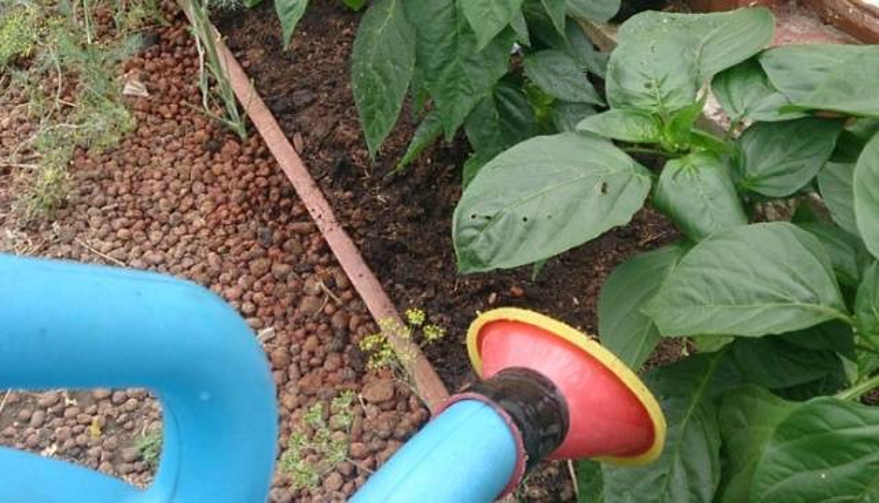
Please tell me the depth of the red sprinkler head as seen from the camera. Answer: around 711 mm
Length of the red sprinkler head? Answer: around 107 mm
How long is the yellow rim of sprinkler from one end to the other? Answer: around 99 mm
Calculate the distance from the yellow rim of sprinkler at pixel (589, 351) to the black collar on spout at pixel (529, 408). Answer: around 48 mm
